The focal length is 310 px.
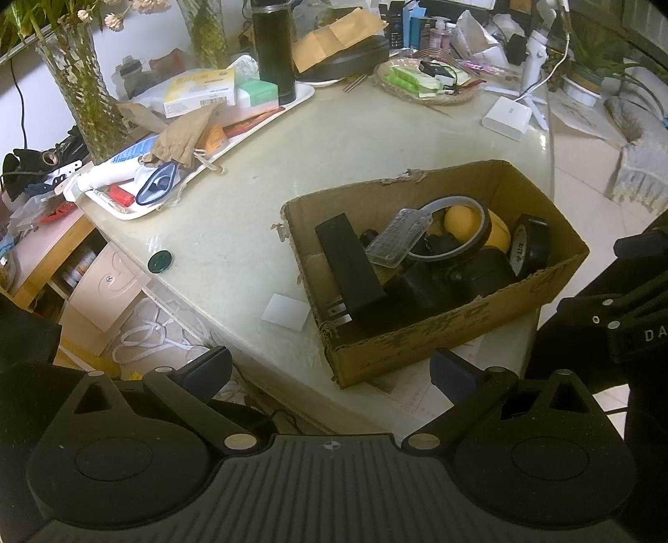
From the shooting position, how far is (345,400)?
0.224 m

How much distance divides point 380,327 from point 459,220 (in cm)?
13.3

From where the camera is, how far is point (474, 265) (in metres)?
0.221

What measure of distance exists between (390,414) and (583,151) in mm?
1434

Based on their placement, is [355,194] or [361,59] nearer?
[355,194]

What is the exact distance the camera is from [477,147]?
41.8 centimetres

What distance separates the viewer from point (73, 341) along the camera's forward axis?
568mm

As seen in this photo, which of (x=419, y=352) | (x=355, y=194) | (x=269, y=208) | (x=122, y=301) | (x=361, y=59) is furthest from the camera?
(x=122, y=301)

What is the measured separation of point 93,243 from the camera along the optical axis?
0.606m

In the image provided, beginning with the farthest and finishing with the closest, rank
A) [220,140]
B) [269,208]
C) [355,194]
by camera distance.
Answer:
1. [220,140]
2. [269,208]
3. [355,194]

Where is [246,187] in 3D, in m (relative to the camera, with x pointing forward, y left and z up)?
(0.376, 0.109, 0.117)

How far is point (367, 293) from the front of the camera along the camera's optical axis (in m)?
0.202

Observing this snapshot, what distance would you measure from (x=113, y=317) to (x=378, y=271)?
0.776 m

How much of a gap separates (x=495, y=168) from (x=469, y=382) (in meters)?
0.261

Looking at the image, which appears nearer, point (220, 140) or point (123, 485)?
point (123, 485)

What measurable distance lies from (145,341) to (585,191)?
182.5cm

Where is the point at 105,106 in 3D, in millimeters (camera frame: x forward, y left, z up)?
(347, 369, 281)

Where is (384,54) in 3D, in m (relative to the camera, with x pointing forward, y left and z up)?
(0.562, -0.121, 0.509)

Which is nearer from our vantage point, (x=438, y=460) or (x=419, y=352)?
(x=438, y=460)

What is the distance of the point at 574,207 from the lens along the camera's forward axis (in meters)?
1.008

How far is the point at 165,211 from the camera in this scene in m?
0.361

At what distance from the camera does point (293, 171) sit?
38.9 centimetres

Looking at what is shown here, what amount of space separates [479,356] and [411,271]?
0.098 meters
